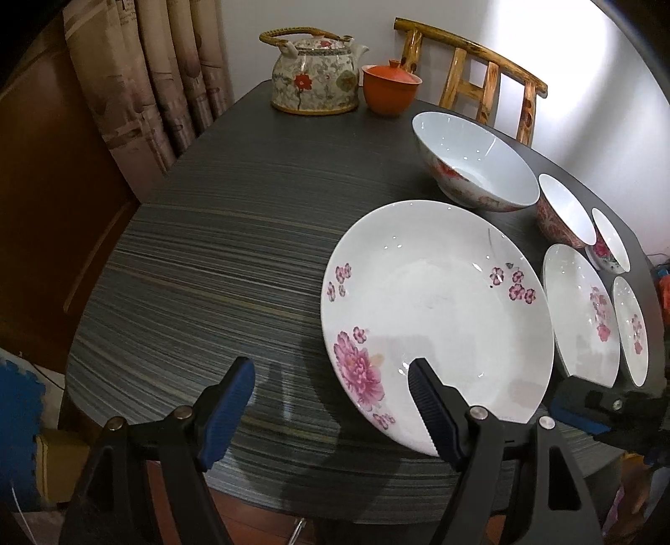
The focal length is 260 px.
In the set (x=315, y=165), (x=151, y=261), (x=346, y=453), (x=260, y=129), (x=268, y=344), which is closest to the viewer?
(x=346, y=453)

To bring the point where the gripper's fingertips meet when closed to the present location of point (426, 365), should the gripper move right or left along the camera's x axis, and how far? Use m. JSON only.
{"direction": "right", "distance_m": 0.039}

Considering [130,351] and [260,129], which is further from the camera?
[260,129]

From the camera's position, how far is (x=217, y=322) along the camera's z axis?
6.51 inches

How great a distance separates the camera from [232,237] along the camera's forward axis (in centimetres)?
19.7

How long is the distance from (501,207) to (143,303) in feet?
1.013

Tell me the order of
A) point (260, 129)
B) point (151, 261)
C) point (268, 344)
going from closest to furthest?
point (268, 344)
point (151, 261)
point (260, 129)

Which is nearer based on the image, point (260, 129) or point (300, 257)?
point (300, 257)

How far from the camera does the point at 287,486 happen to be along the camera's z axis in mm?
122

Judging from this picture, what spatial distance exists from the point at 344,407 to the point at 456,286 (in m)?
0.118

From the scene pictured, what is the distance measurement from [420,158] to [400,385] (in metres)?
0.259

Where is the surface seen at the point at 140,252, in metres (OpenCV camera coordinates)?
(-0.173, -0.033, 0.186)

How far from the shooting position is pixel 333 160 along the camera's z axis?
0.252 metres

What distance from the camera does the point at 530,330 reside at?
0.147 meters

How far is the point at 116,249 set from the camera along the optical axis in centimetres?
18.5

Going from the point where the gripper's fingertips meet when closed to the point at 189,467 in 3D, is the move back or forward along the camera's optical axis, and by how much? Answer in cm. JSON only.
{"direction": "back", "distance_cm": 8.4}

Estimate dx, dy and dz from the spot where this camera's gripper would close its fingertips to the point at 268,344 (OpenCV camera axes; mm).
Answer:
(-41, 2, 31)

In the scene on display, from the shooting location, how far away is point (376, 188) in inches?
9.29

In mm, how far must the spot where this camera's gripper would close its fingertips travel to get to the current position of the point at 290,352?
40

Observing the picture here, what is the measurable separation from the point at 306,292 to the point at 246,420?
9.6cm

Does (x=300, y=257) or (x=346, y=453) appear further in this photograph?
(x=300, y=257)

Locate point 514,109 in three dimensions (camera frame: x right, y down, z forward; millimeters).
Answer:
(494, -481, 428)

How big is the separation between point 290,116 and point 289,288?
268mm

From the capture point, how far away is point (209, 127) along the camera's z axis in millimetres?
282

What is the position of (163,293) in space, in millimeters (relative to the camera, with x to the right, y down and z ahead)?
(-131, 4, 171)

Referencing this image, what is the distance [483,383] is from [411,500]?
95 mm

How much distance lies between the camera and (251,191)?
22.3cm
